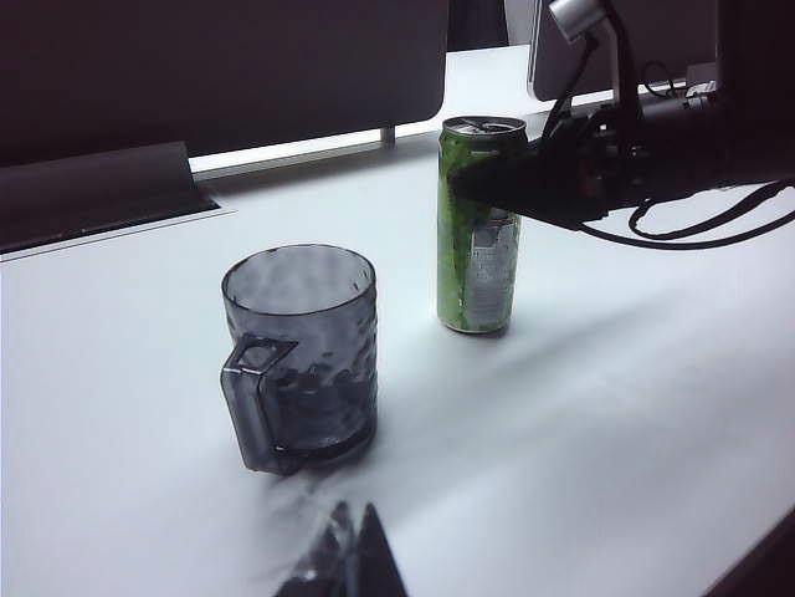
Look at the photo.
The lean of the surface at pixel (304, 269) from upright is 2 degrees.
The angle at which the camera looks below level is 30 degrees.
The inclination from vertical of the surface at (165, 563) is 90 degrees.
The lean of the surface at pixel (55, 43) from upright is 4 degrees.
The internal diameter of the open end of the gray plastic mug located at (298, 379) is 6.6 centimeters.
